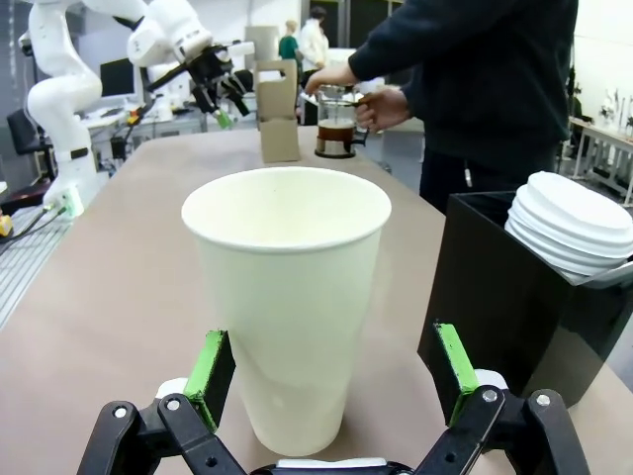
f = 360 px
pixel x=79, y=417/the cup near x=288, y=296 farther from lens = pixel x=79, y=417
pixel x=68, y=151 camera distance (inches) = 30.8
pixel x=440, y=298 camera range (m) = 0.247
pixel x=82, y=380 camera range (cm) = 24.6
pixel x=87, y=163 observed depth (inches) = 32.8
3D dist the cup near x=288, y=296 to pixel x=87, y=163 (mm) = 970
